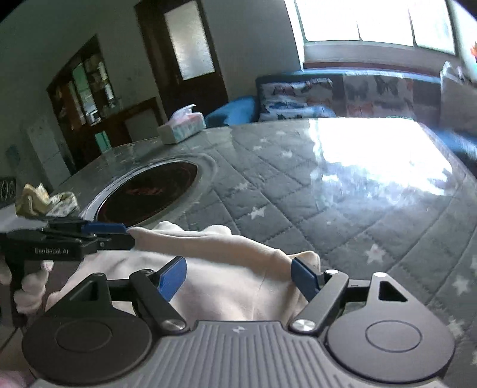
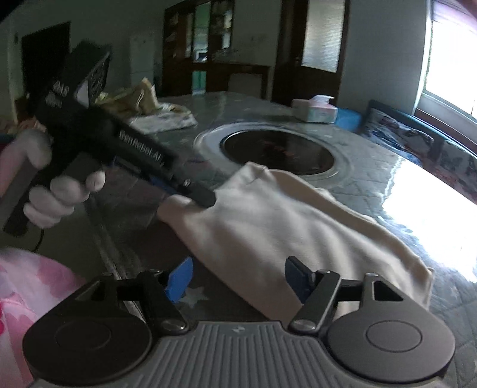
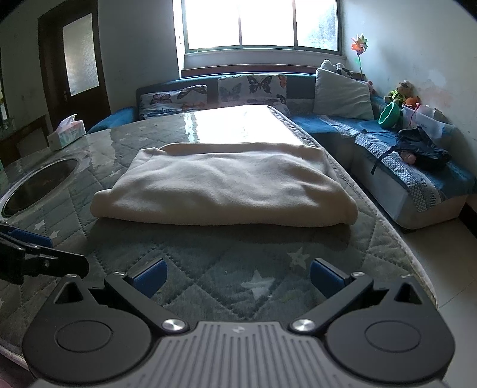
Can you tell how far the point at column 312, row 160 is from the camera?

0.8 feet

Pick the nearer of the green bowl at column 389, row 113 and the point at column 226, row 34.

the green bowl at column 389, row 113

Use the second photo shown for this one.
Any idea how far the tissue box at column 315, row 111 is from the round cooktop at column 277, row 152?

0.9 feet

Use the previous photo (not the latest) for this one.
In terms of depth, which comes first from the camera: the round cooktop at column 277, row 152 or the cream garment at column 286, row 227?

the cream garment

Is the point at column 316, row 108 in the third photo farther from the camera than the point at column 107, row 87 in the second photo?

no

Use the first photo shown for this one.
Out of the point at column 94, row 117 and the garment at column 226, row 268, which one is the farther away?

the point at column 94, row 117

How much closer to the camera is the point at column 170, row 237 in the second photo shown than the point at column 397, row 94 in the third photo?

3.9 feet

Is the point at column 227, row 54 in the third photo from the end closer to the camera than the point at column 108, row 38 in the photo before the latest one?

yes

